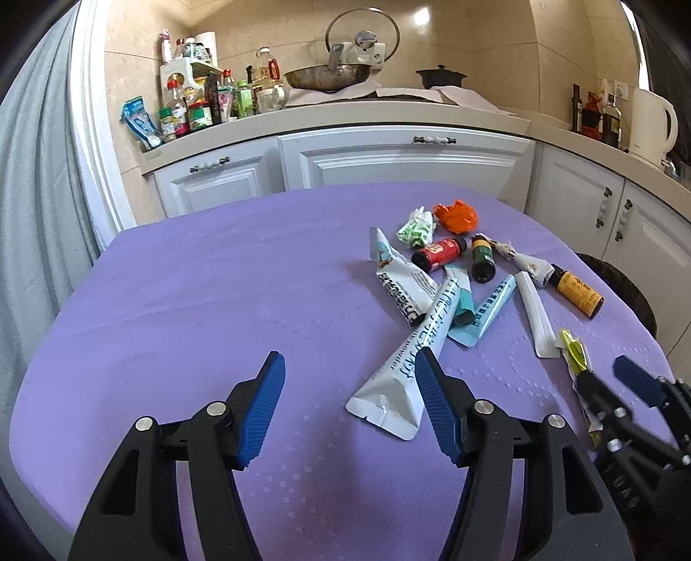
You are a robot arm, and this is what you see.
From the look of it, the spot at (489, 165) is twenty-six inches from the camera.
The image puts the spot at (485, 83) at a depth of thirty-three inches.
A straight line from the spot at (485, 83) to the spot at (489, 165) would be twenty-seven inches long.
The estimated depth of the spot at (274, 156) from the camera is twenty-four inches.
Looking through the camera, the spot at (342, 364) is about seven inches away.
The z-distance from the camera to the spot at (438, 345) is six inches.
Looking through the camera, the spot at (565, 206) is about twenty-three inches away.
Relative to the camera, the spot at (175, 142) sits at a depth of twenty inches.
